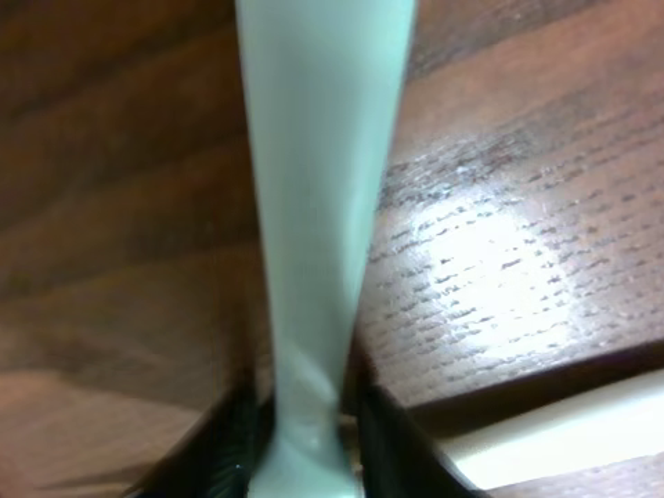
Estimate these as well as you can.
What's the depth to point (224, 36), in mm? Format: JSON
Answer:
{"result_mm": 60}
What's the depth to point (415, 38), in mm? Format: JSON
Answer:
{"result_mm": 63}
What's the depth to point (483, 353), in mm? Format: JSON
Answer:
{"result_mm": 94}
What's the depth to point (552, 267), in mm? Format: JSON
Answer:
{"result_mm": 85}
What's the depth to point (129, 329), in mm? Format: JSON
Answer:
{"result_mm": 82}
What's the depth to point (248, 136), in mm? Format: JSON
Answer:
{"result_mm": 67}
